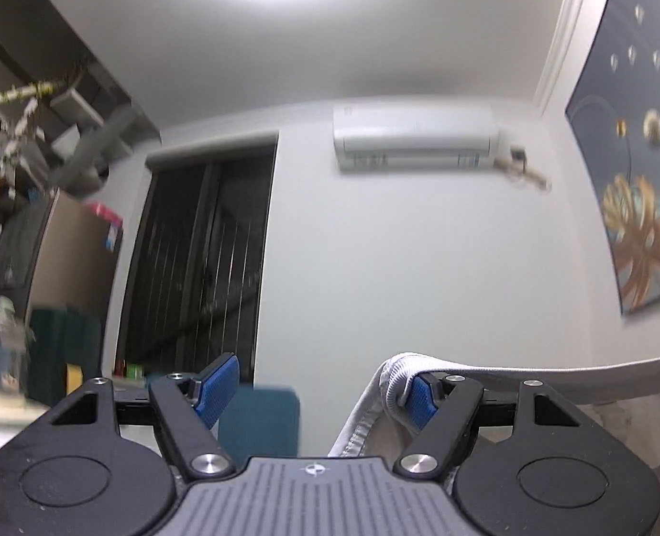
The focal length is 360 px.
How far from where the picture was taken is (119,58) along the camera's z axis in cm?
148.2

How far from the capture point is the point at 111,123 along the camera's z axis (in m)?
1.873

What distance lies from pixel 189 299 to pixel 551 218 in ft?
6.306

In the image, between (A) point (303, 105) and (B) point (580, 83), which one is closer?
(B) point (580, 83)

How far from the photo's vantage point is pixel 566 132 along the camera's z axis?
1.408 m

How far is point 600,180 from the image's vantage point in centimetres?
111.1

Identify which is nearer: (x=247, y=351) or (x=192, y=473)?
(x=192, y=473)

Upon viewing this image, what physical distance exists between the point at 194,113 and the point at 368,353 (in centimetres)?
173.9

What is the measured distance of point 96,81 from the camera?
1757 millimetres

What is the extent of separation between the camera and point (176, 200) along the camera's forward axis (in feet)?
6.837

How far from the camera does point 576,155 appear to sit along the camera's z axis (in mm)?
1338

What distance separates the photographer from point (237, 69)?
1.670 m

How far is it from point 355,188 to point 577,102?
1193 mm

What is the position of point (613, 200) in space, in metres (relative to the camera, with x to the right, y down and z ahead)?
(1.089, -0.266, 1.031)

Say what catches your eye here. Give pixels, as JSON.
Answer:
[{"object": "white garment", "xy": [552, 372]}]

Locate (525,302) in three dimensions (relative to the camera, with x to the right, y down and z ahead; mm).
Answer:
(865, 147, 1410)

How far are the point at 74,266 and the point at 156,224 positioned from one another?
2.072 ft

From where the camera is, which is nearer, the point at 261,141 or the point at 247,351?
the point at 247,351
